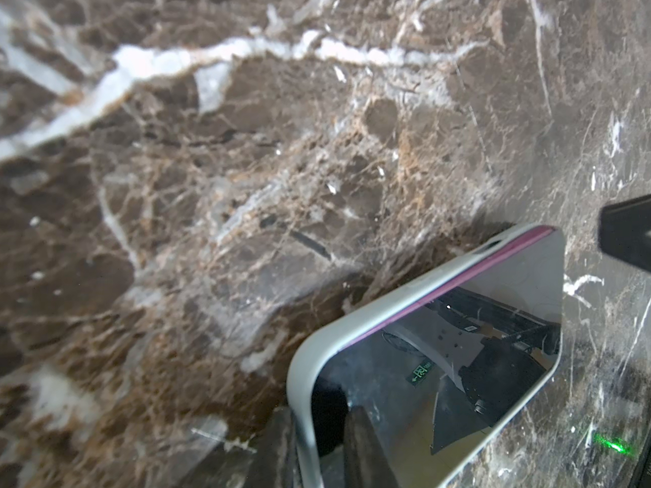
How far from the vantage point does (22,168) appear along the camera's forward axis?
0.214ft

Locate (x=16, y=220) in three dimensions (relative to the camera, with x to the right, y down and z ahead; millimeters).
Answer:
(-61, -4, 65)

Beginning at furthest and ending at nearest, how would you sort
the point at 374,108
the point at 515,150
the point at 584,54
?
1. the point at 584,54
2. the point at 515,150
3. the point at 374,108

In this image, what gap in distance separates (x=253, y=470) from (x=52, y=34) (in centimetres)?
9.3

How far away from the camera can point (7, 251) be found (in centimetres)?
6.5

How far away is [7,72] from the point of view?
6.3cm

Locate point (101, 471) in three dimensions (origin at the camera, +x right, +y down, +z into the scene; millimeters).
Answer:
(-50, 48, 77)

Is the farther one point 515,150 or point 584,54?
point 584,54

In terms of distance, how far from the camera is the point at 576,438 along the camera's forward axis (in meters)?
0.228

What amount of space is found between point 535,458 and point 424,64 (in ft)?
0.671

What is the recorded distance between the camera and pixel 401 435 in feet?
0.370

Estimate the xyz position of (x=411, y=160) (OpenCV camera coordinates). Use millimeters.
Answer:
(32, -29, 126)

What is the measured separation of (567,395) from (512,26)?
202 mm

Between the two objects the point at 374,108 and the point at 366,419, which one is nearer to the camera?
the point at 366,419

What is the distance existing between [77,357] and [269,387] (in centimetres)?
4.8

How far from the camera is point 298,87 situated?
0.322ft

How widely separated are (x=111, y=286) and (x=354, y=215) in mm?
71

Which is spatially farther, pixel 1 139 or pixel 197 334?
pixel 197 334

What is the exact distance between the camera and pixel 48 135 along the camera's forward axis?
67 millimetres

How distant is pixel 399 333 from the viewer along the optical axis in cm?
10.8

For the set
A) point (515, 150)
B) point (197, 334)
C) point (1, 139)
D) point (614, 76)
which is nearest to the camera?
point (1, 139)

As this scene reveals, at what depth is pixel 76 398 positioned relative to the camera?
2.87 inches

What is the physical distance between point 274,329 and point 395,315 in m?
0.037
